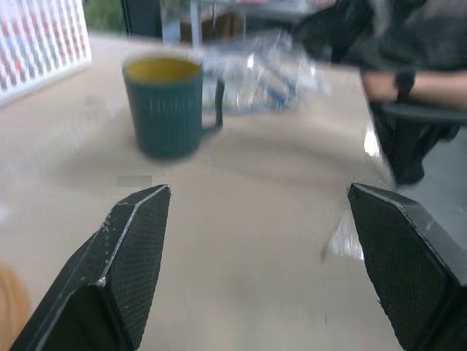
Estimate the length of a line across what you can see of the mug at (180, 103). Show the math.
Physical size ≈ 11.2 cm
Edges: (131, 113), (222, 95)
Apparent size = √((222 - 131)² + (113 - 95)²) = 93 px
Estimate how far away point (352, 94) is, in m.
0.469
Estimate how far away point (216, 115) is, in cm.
36.8
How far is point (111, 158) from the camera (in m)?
0.313
